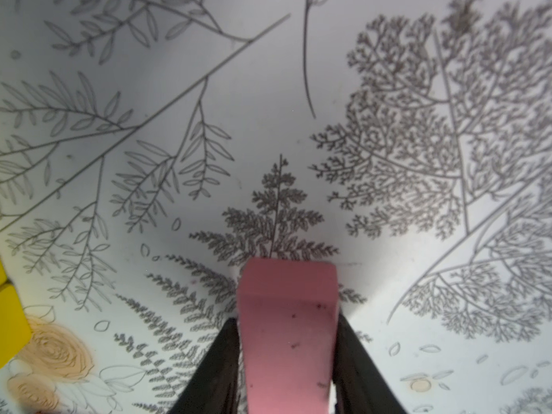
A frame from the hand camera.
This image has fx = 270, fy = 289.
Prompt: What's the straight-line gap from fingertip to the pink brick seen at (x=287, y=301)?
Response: The distance from the fingertips to the pink brick seen at (x=287, y=301) is 2.3cm.

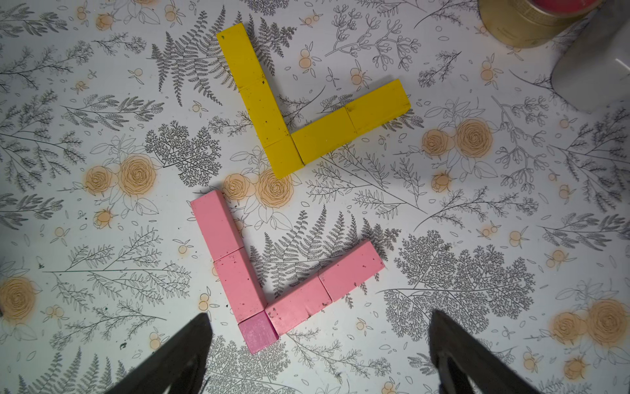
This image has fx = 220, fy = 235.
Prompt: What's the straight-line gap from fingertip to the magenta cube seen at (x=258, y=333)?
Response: The distance from the fingertips to the magenta cube seen at (x=258, y=333) is 15.2cm.

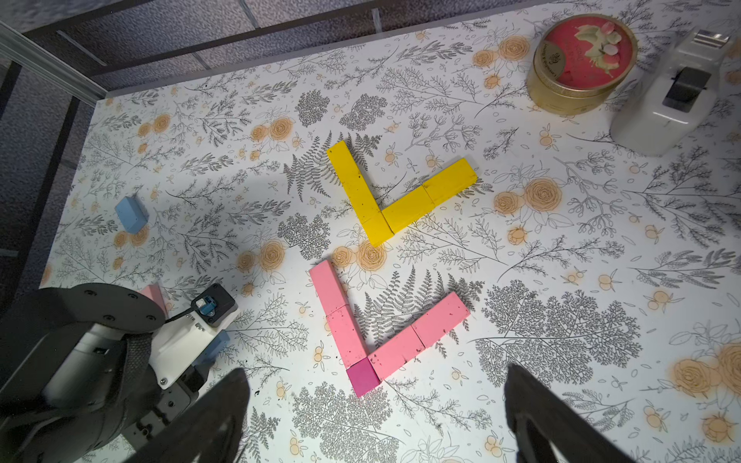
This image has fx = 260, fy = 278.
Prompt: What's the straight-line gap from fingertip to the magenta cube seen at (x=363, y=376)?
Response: The distance from the fingertips to the magenta cube seen at (x=363, y=376) is 22.3cm.

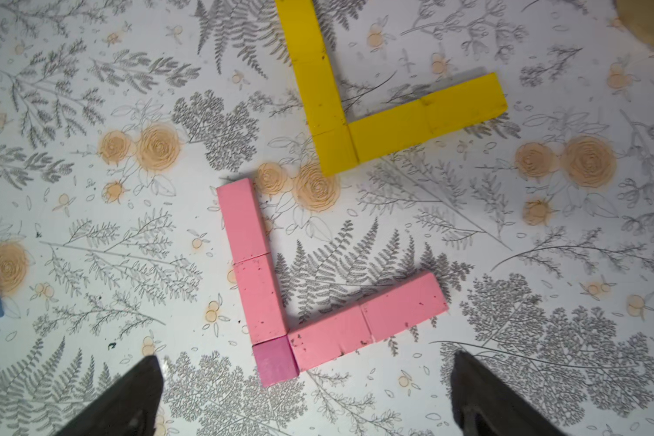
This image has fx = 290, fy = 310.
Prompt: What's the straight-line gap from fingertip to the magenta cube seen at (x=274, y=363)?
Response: The distance from the fingertips to the magenta cube seen at (x=274, y=363) is 15.1cm.

